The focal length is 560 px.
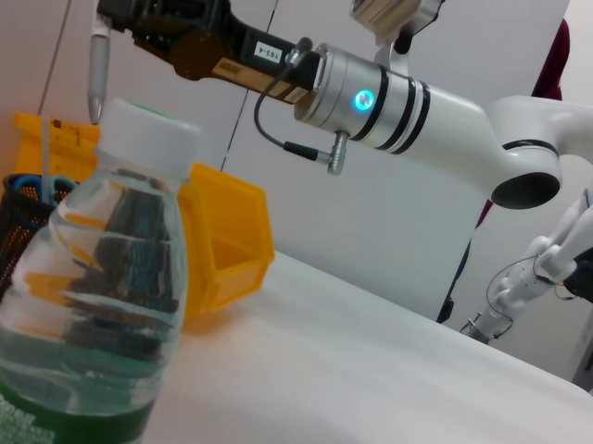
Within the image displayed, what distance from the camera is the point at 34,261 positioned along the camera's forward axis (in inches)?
7.01

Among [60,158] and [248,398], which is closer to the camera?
[248,398]

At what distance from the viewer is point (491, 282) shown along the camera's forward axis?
1.955m

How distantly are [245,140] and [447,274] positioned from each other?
1.228ft

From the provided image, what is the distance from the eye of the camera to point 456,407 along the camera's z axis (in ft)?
1.695

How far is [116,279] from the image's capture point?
0.581 feet

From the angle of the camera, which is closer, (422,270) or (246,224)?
(246,224)

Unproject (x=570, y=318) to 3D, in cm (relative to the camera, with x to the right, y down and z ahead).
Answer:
(107.6, 36.3, 219.2)

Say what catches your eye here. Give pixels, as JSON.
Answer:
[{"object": "pen", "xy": [95, 78]}]

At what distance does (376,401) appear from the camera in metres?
0.468

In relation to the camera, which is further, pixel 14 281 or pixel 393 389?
pixel 393 389

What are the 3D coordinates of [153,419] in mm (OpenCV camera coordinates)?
(-81, 116, 338)

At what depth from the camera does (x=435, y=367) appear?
0.601 m

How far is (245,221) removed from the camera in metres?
0.556

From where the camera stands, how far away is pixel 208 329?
492 mm

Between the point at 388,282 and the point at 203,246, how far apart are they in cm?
48.5

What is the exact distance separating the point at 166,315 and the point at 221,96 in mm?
674

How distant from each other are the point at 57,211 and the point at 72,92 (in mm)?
412
